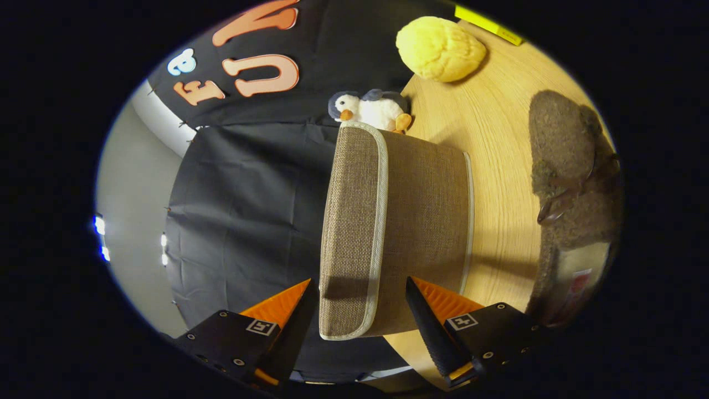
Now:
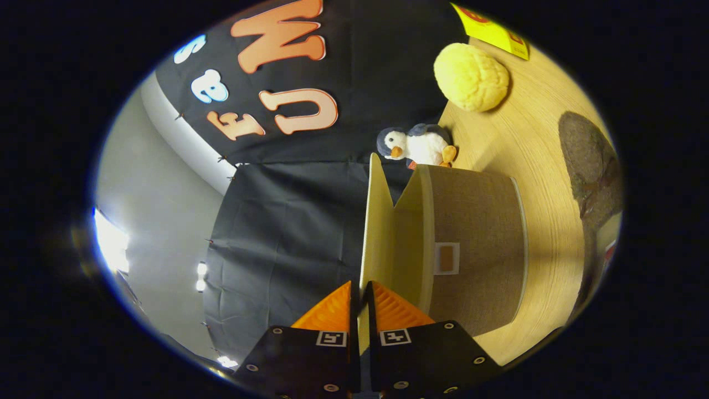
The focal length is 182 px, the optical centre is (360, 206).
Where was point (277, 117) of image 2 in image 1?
[237, 81]
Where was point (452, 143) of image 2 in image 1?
[409, 111]
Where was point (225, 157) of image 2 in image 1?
[186, 121]
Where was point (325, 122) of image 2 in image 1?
[285, 85]
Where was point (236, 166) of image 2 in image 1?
[196, 129]
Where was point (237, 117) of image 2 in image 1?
[200, 84]
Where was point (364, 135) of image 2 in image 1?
[323, 98]
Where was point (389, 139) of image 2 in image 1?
[340, 102]
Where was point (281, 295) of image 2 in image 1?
[235, 261]
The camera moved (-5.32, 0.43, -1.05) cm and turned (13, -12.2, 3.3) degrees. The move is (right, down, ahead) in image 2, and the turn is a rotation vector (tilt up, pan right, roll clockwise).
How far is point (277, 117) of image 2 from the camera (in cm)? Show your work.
Match in image 1: (237, 81)
Lens distortion: too large to triangulate
Depth by eye ≈ 69.6 cm
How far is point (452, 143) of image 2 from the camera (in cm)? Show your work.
Match in image 1: (409, 111)
Lens distortion: too large to triangulate
Depth by eye ≈ 44.1 cm
